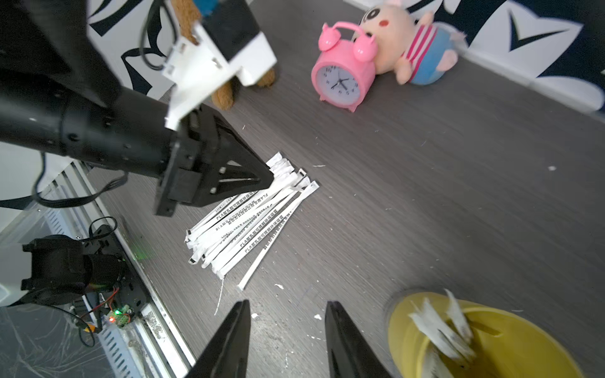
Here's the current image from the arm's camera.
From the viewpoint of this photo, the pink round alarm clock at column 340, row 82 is 37.1 cm away.
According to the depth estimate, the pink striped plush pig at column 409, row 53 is 34.7 cm from the camera.
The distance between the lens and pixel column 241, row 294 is 36.8 cm.
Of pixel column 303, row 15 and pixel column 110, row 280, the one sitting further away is pixel column 303, row 15.
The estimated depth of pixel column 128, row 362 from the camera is 37.5 cm.
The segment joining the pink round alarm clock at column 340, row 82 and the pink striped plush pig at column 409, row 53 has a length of 11.6 cm.
